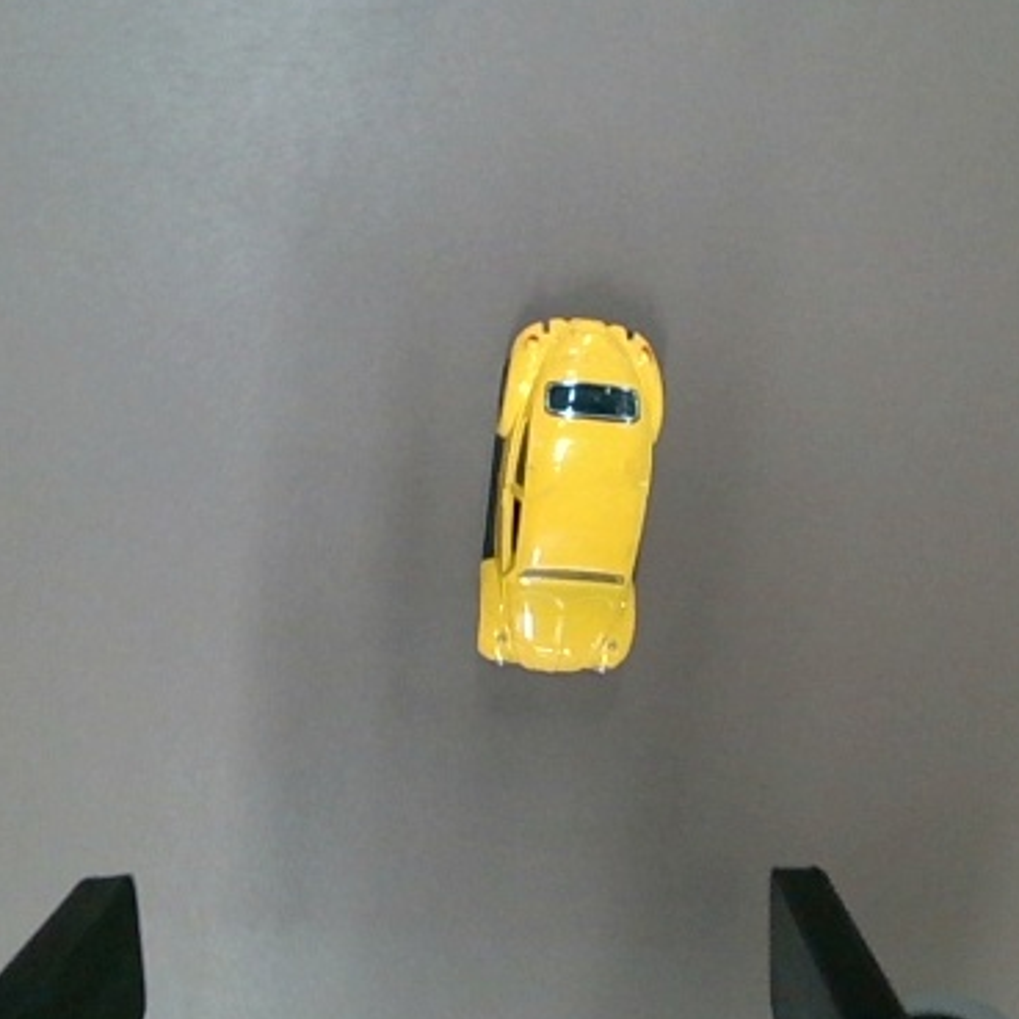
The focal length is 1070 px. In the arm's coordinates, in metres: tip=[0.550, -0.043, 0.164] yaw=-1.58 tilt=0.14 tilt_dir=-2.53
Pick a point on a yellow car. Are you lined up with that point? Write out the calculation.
Yellow car: at (584, 396)
Where the gripper would land: (445, 565)
Error right in the picture ≈ 0.039 m
Error up in the picture ≈ 0.055 m
Picture right, in the arm's axes = (cos(yaw), sin(yaw)) = (cos(-1.58), sin(-1.58)) = (-0.009, -1.000)
Picture up, in the arm's axes = (-sin(yaw), cos(yaw)) = (1.000, -0.009)
Move = error right · picture right + error up · picture up = 0.039 · (-0.009, -1.000) + 0.055 · (1.000, -0.009) = (0.055, -0.039) m
Goal = tip + move = (0.550, -0.043) + (0.055, -0.039) = (0.605, -0.082) m
Length of the move = √(0.055² + (-0.039)²) = 0.067 m
Lined up (within 0.02 m)? 0.067 ≥ 0.02, so no
